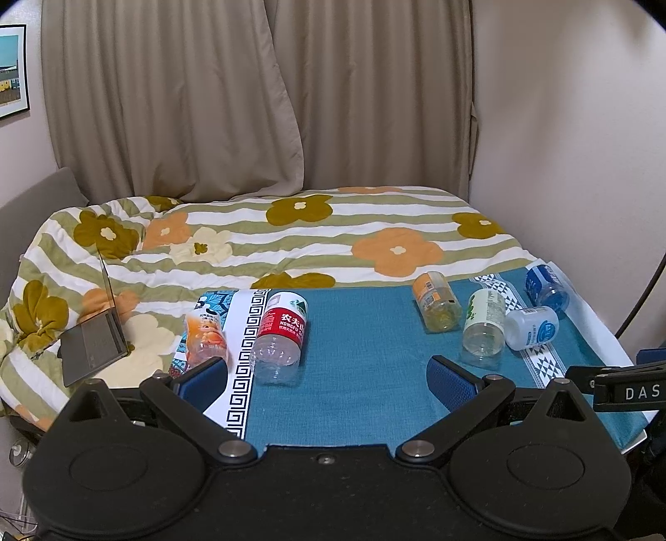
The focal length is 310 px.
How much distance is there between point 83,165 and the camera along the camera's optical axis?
1161 mm

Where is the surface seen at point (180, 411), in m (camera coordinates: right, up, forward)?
(-0.040, -0.034, 0.074)

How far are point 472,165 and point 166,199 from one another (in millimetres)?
1592

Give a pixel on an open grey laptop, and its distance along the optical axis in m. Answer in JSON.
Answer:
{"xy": [98, 337], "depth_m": 0.687}

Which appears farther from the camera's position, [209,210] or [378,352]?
[209,210]

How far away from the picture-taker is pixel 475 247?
3.110ft

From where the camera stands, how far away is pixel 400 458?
5.9 centimetres

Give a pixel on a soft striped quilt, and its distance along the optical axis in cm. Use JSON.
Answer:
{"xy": [291, 237], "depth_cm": 105.0}

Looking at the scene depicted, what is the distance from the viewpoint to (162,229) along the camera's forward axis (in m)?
1.172

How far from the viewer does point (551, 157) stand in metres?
0.827

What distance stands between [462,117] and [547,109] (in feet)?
1.816

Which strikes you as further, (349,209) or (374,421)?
(349,209)

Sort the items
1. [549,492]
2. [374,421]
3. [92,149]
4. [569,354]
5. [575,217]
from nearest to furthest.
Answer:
[549,492], [374,421], [569,354], [575,217], [92,149]

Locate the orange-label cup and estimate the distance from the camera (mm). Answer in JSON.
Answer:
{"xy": [205, 335], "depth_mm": 376}

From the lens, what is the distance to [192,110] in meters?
1.157

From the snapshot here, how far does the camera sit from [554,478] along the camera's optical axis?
0.041m

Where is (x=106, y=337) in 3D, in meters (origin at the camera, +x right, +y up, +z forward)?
(-0.603, -0.134, 0.684)

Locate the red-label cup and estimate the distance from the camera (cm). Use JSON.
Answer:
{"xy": [279, 335], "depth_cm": 37.3}

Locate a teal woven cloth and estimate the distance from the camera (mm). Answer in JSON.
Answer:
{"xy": [353, 354], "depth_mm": 419}

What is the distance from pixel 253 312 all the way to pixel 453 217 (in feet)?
3.154

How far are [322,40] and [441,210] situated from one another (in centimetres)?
93.0

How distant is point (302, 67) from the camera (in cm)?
111.6
